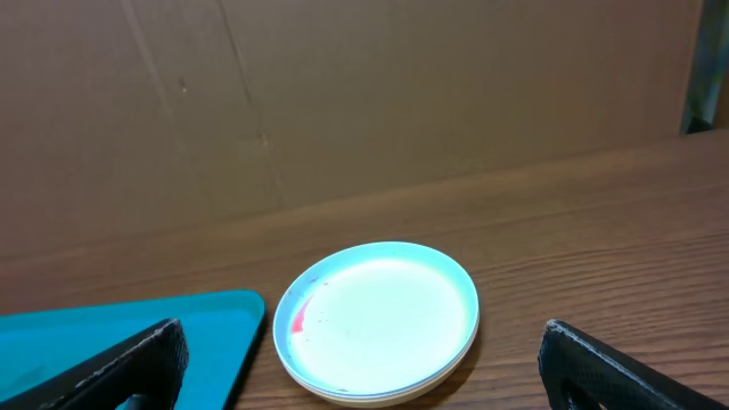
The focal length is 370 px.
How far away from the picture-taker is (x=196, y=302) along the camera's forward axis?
1.421ft

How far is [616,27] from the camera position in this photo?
51.2 centimetres

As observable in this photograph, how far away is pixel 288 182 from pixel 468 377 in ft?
1.471

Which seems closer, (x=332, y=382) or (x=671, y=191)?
(x=332, y=382)

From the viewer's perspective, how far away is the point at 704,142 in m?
0.527

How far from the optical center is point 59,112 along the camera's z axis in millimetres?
598

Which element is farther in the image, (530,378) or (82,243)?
(82,243)

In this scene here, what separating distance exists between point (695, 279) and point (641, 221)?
0.329ft

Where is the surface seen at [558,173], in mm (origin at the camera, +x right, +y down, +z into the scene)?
(290, -44, 540)

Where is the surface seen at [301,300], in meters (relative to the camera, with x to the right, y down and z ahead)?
(-0.061, 0.098, 0.374)

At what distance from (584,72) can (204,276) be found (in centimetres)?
61.7

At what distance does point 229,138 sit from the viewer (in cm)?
61.0

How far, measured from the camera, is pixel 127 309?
0.450 m

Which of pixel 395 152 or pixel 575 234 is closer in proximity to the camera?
pixel 575 234

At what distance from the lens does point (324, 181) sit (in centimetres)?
63.7

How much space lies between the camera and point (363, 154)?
0.613 metres

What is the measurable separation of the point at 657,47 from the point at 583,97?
11.0cm
